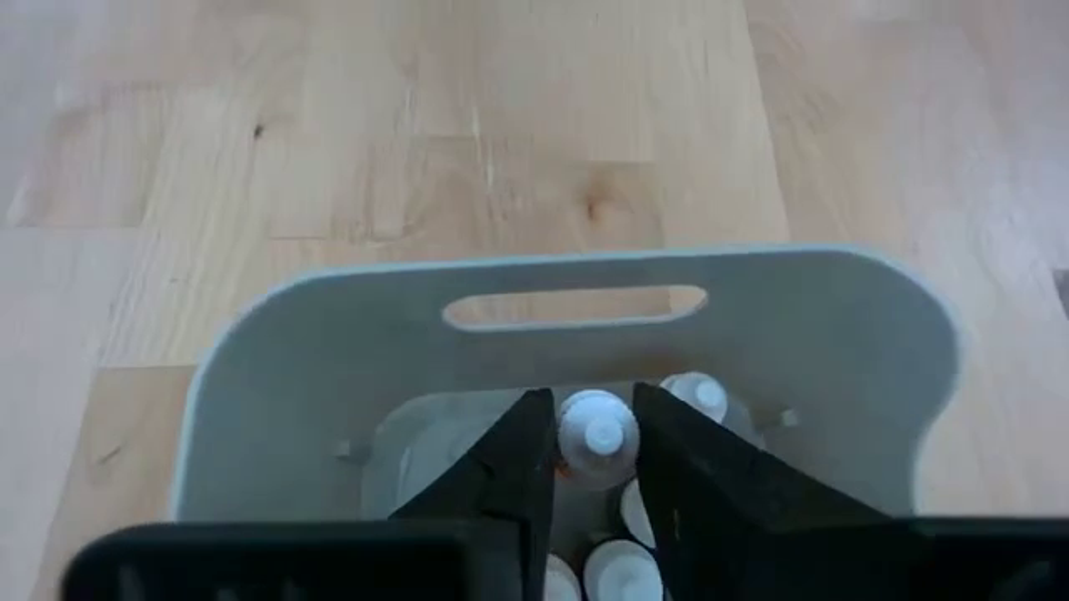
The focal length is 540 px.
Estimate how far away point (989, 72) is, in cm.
21.9
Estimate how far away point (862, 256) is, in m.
0.10
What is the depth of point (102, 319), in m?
0.17
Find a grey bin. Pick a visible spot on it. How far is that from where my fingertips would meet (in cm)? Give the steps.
Where the fingertips would meet: at (589, 401), depth ≈ 11.0 cm
Grey bin: at (819, 331), depth ≈ 11.9 cm
Forward = object depth - fingertip depth = 11.9 - 11.0 = 0.9 cm
Right of the fingertips ≈ 5.2 cm
Down from the fingertips ≈ -1.4 cm
Straight-line distance = √(forward² + right² + down²) = √(0.9² + 5.2² + (-1.4)²) = 5.5 cm
